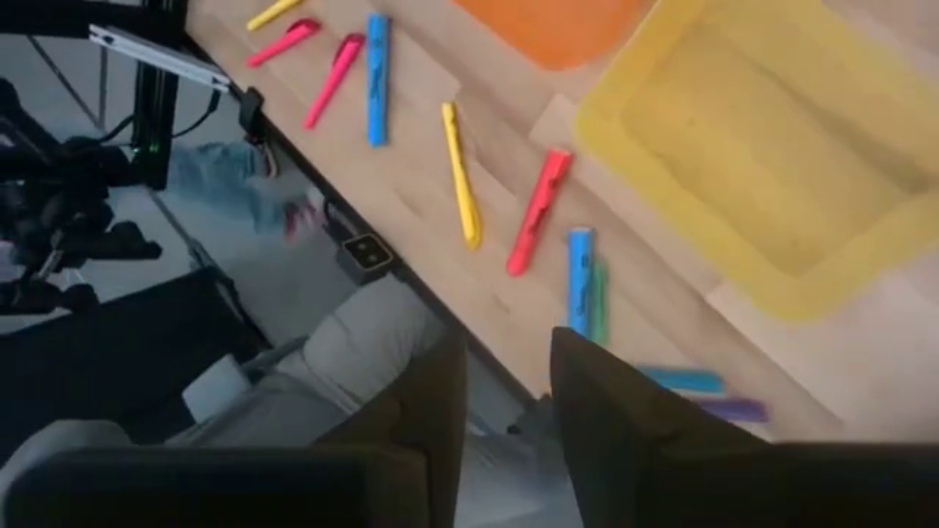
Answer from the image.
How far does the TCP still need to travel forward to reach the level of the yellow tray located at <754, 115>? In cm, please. ~22.8 centimetres
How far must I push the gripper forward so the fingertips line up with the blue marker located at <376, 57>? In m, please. ~0.393 metres
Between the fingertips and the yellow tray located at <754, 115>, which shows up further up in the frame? The yellow tray located at <754, 115>
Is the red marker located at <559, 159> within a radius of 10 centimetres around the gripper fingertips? Nope
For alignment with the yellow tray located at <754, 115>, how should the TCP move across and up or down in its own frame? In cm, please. 17.7 centimetres to the right, 4.1 centimetres up
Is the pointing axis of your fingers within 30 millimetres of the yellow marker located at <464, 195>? Nope
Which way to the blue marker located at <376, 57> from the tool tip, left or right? Left
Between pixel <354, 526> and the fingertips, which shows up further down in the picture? Pixel <354, 526>
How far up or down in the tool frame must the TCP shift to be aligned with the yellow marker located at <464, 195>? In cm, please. 3.8 centimetres down
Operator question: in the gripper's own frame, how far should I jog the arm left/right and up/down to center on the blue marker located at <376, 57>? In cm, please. 9.6 centimetres to the left, 8.4 centimetres up
